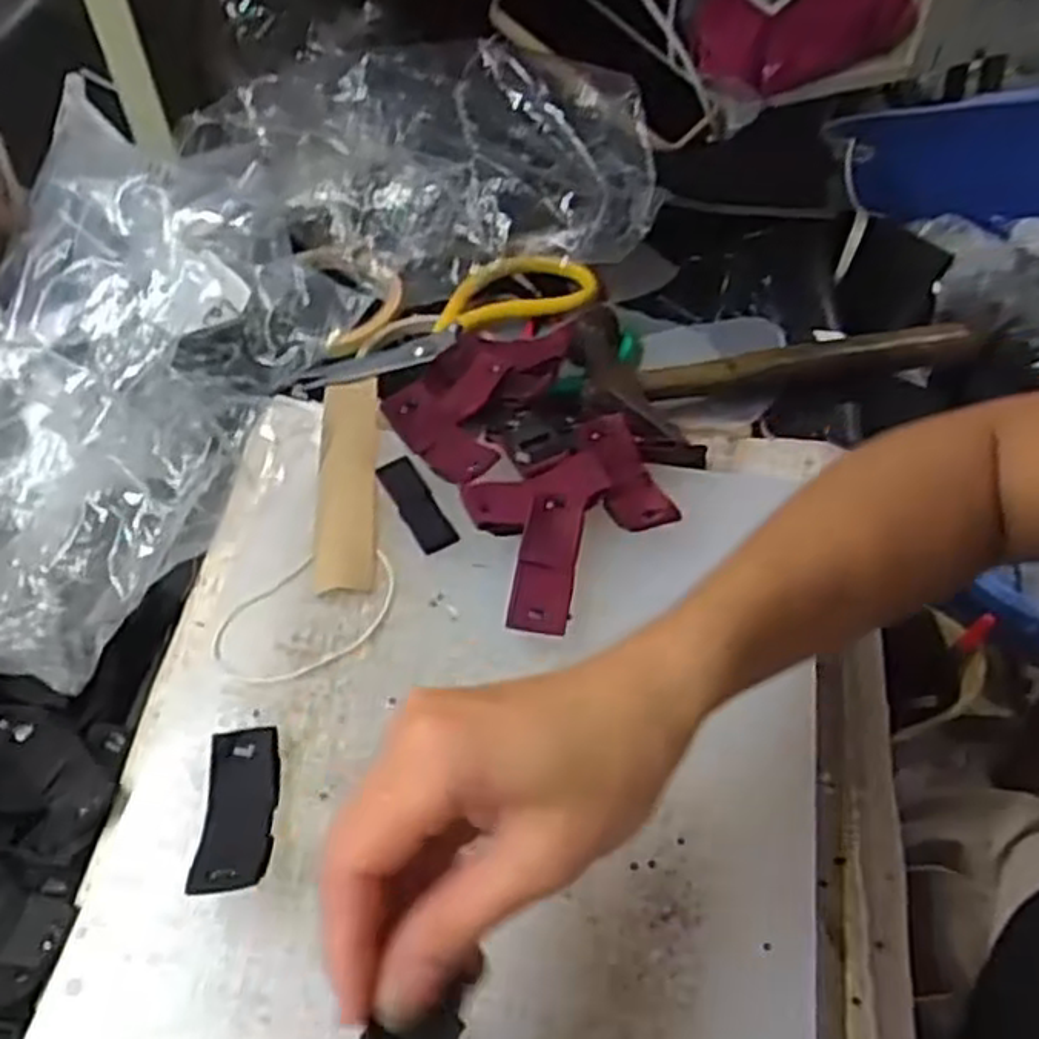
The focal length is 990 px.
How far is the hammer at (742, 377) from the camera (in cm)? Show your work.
Opposite edges: (574, 333), (976, 351)
True size across the view ≈ 23.2 cm
Size in pixels = √((976 − 574)² + (351 − 333)²) = 402 px
Depth = focal length × true size / size in pixels = 990 × 23.2 / 402 = 57.1 cm
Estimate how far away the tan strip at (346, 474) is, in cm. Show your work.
Opposite edges: (349, 384), (343, 590)
True size across the view ≈ 9.8 cm
Size in pixels = √((349 − 343)² + (590 − 384)²) = 206 px
Depth = focal length × true size / size in pixels = 990 × 9.8 / 206 = 47.1 cm
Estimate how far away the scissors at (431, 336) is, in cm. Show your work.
Opposite edges: (292, 384), (596, 276)
True size across the view ≈ 18.9 cm
Size in pixels = √((596 − 292)² + (384 − 276)²) = 323 px
Depth = focal length × true size / size in pixels = 990 × 18.9 / 323 = 57.9 cm
